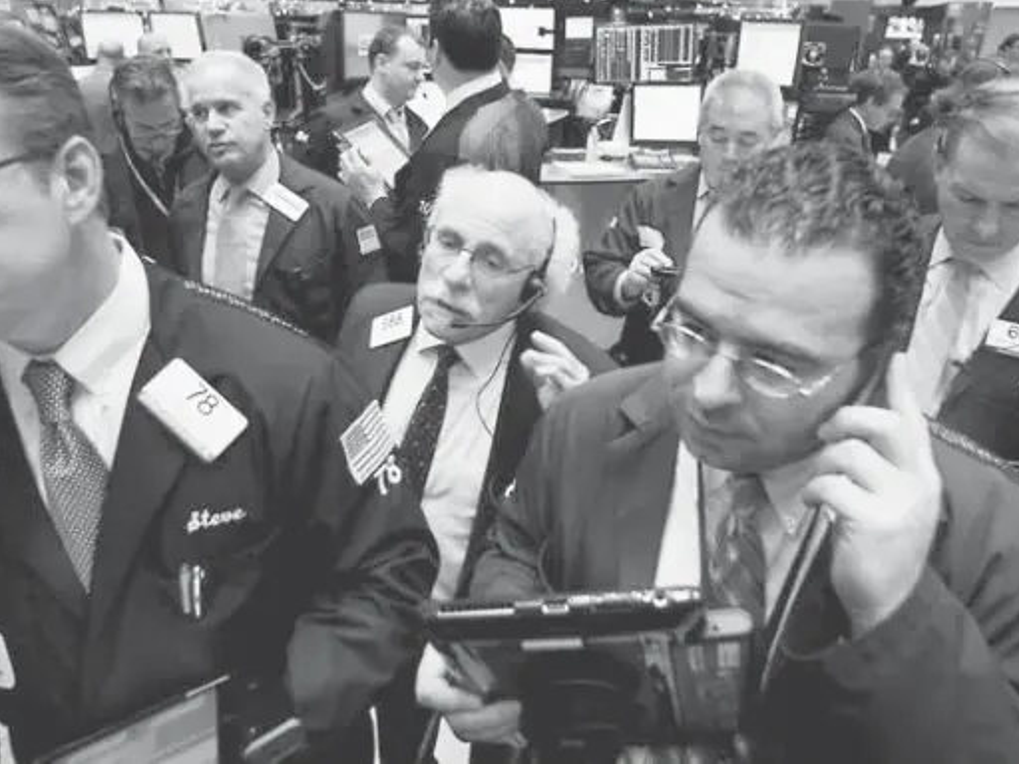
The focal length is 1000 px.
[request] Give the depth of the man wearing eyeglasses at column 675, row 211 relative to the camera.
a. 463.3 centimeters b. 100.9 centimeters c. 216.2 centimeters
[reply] c
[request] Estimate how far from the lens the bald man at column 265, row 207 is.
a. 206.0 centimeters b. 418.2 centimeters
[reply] a
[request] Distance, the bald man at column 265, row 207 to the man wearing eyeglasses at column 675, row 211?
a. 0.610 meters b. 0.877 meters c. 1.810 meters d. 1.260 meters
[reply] b
